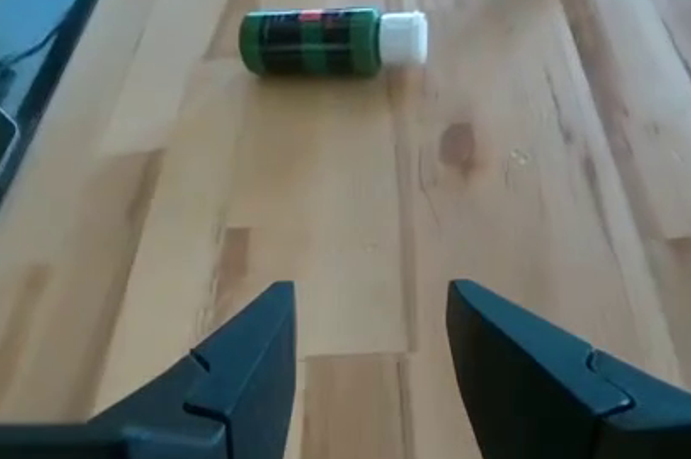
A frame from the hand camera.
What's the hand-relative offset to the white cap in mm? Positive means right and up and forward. (27, 36, 194)
